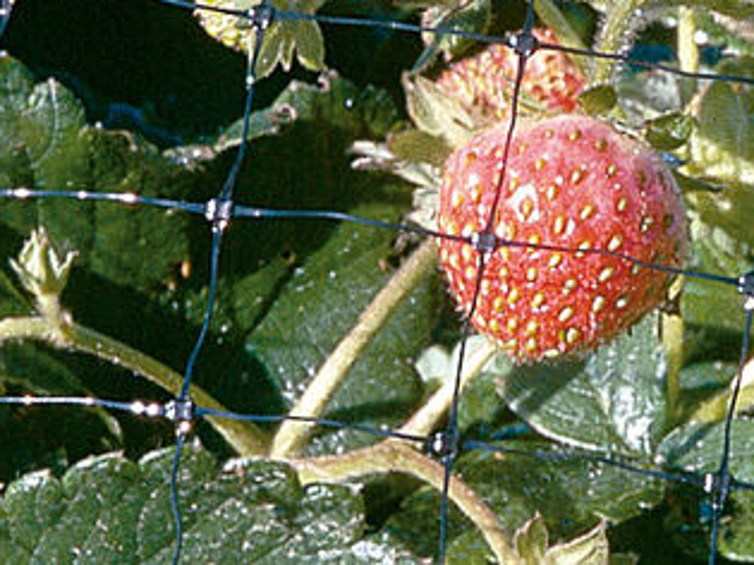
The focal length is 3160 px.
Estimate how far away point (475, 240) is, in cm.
30.8
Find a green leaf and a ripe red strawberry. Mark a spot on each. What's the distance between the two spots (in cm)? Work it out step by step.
Green leaf: at (10, 156), depth ≈ 35.1 cm
Ripe red strawberry: at (561, 233), depth ≈ 30.8 cm
Difference across the image ≈ 6.6 cm
Depth difference = 35.1 - 30.8 = 4.3 cm
Straight-line distance = √(difference across the image² + depth difference²) = √(6.6² + 4.3²) = 7.9 cm
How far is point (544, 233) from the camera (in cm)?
30.9
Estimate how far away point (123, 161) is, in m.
0.356
